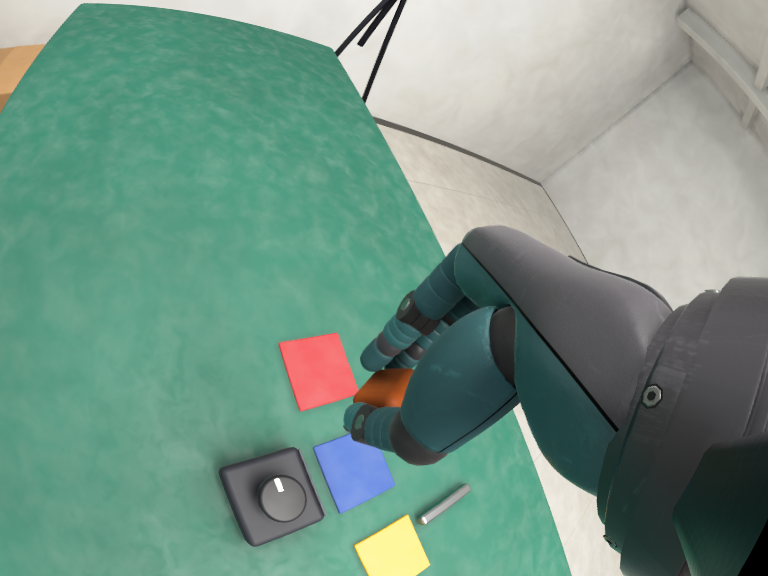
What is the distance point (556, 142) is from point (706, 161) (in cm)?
227.6

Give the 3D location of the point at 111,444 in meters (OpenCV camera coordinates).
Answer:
(-0.303, 0.174, 0.261)

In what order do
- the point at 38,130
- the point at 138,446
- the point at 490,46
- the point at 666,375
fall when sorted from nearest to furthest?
the point at 666,375, the point at 138,446, the point at 38,130, the point at 490,46

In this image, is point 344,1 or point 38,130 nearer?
point 38,130

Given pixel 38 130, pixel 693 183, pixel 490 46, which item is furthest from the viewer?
pixel 693 183

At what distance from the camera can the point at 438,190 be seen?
101.75 inches

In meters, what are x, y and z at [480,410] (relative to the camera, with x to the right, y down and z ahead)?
(0.025, 0.032, 0.081)

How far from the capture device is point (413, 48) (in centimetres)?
206.5

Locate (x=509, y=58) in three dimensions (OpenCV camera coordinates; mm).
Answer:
(1107, -2024, 2365)

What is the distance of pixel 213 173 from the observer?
517 mm

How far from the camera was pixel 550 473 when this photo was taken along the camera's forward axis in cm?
177.4

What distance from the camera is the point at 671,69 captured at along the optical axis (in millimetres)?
2776

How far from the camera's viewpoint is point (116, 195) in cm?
38.9

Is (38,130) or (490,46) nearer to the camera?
(38,130)

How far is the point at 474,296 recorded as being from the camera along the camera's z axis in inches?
4.27

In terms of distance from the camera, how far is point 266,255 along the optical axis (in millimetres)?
509

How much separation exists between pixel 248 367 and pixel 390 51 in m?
2.449

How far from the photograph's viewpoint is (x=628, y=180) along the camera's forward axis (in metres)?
3.809

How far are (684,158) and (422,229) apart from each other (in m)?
4.917

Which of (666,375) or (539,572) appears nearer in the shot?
(666,375)

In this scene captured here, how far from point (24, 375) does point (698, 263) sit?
5.489 meters

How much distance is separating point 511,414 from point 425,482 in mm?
287

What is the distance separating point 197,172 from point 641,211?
5177mm
